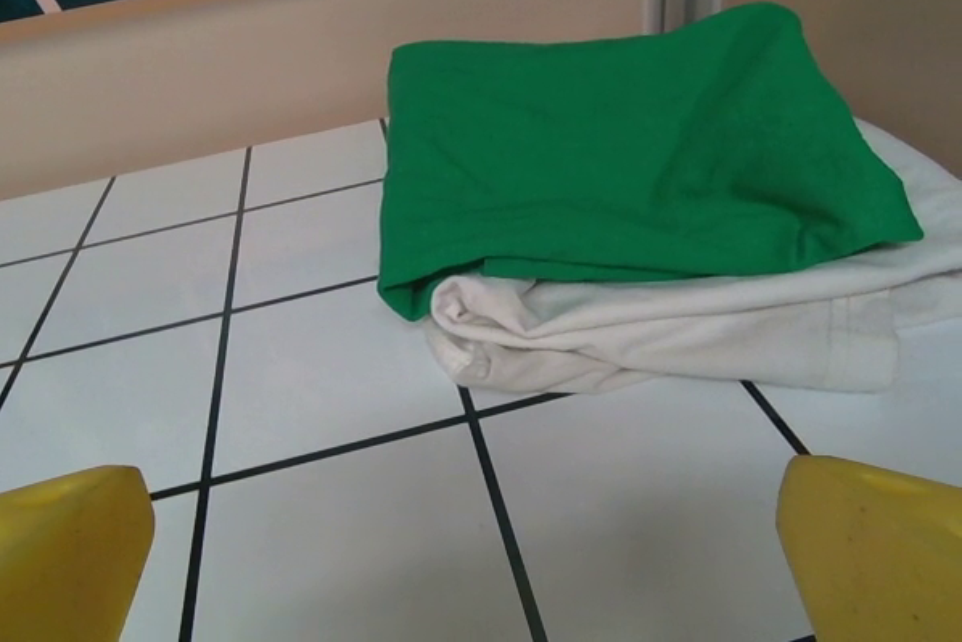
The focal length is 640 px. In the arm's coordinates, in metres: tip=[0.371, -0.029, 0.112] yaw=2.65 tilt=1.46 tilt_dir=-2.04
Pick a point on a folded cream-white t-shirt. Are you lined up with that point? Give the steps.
Folded cream-white t-shirt: at (657, 329)
Where the gripper would land if it went straight down: below the picture
Offset right in the picture ≈ 0.065 m
Offset up in the picture ≈ 0.123 m
Picture right, in the arm's axes = (cos(yaw), sin(yaw)) = (cos(2.65), sin(2.65)) = (-0.882, 0.472)
Picture up, in the arm's axes = (-sin(yaw), cos(yaw)) = (-0.472, -0.882)
Move = offset right * picture right + offset up * picture up = 0.065 * (-0.882, 0.472) + 0.123 * (-0.472, -0.882) = (-0.115, -0.078) m
Goal = tip + move = (0.371, -0.029) + (-0.115, -0.078) = (0.256, -0.107) m
Length of the move = sqrt((-0.115)^2 + (-0.078)^2) = 0.139 m
Lined up (within 0.02 m)? 0.139 >= 0.02, so no
